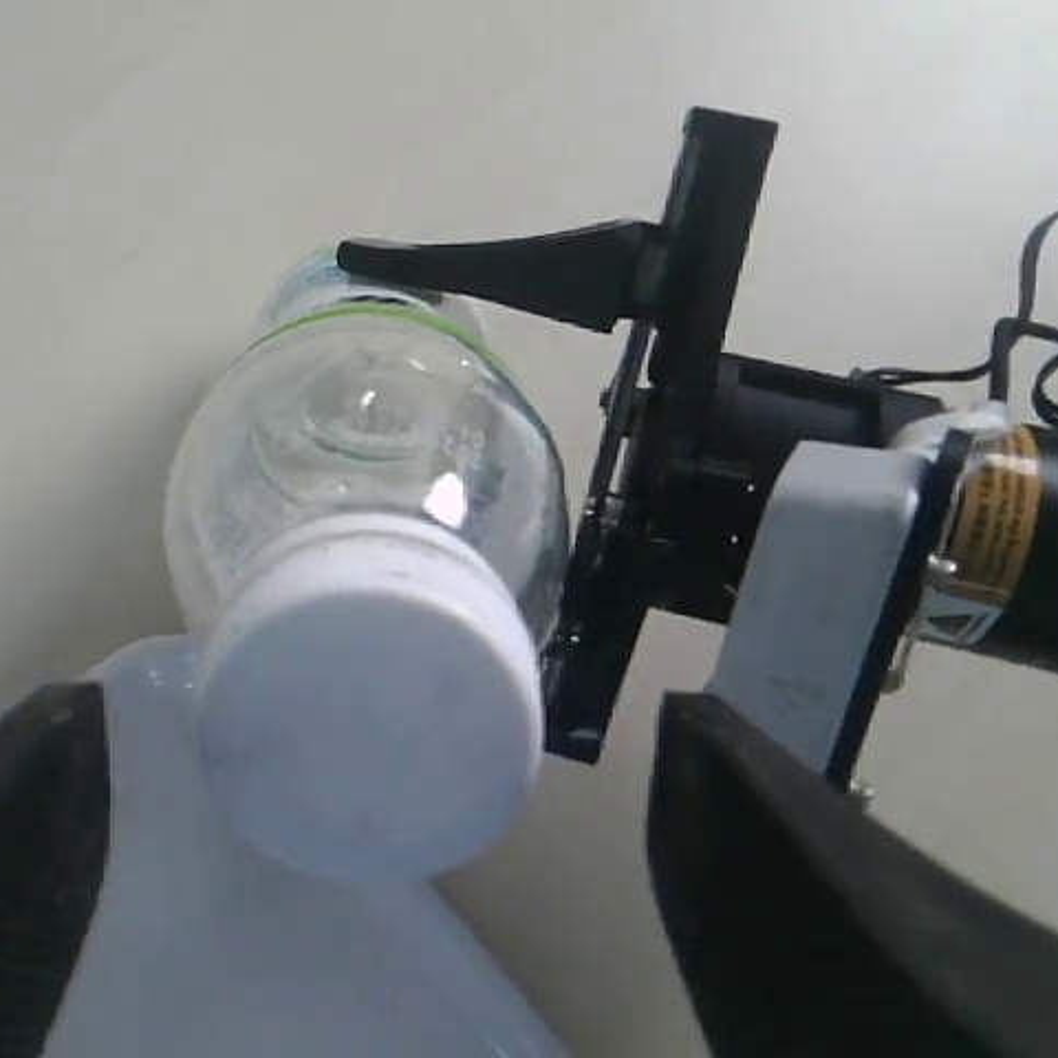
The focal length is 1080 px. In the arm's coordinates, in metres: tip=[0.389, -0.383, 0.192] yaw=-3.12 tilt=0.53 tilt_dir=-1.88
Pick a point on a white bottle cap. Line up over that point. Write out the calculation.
White bottle cap: at (375, 728)
Spot straight below the gripper: (396, 769)
Error right in the picture ≈ -0.003 m
Error up in the picture ≈ 0.005 m
Picture right, in the arm's axes = (cos(yaw), sin(yaw)) = (cos(-3.12), sin(-3.12)) = (-1.000, -0.022)
Picture up, in the arm's axes = (-sin(yaw), cos(yaw)) = (0.022, -1.000)
Move = error right × picture right + error up × picture up = -0.003 × (-1.000, -0.022) + 0.005 × (0.022, -1.000) = (0.003, -0.005) m
Goal = tip + move = (0.389, -0.383) + (0.003, -0.005) = (0.392, -0.388) m
Length of the move = √(0.003² + (-0.005)²) = 0.006 m
Lined up to begin with (within 0.02 m)? 0.006 < 0.02, so yes
